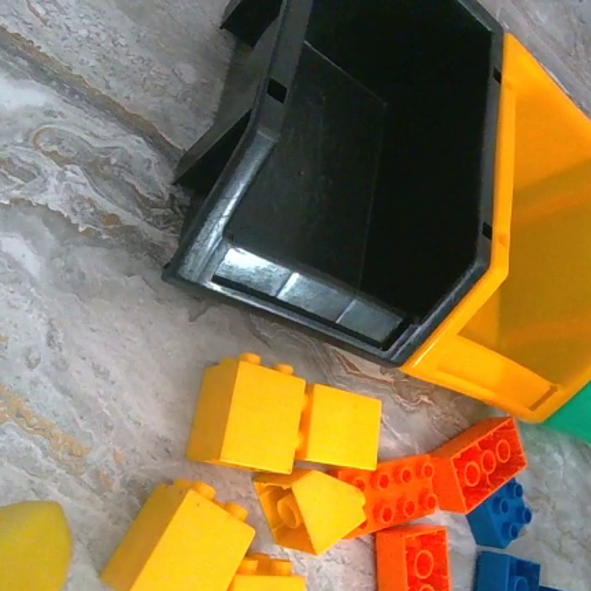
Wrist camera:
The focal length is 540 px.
- To push the small blue brick at (497, 521) toward the yellow brick at (311, 508), which side of the small blue brick at (497, 521) does my hand go on, right or left, from the camera's view?
- right
- If the wrist camera were aimed at the yellow lego at (174, 562), which way should it pan to aim at the small blue brick at (497, 521), right or left?
- right
- If this photo were flipped vertically, which side of the yellow brick at (311, 508) would the yellow lego at (174, 562) appear on, left or right?
- left
